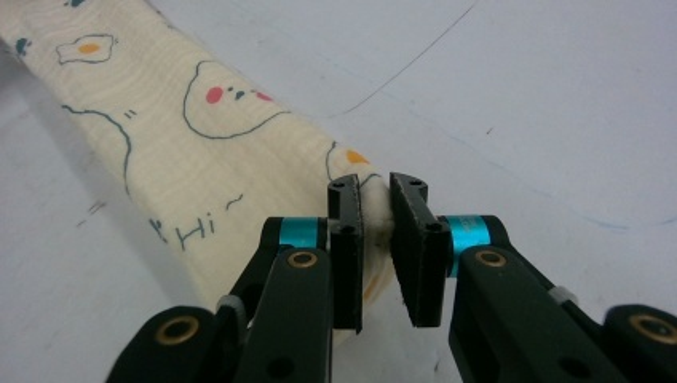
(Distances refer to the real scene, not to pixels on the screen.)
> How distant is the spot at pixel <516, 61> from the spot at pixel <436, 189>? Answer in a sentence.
My estimate is 82 millimetres.
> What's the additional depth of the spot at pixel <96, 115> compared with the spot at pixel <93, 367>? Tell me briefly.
39 millimetres behind.
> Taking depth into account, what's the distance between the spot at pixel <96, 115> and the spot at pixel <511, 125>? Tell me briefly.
~194 millimetres
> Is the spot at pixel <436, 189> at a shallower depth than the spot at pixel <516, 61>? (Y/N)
Y
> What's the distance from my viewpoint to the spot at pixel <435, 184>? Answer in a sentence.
It's roughly 144 millimetres from the lens.
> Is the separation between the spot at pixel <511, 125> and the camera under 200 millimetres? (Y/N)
Y
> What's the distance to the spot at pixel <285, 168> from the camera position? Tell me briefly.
130 millimetres.
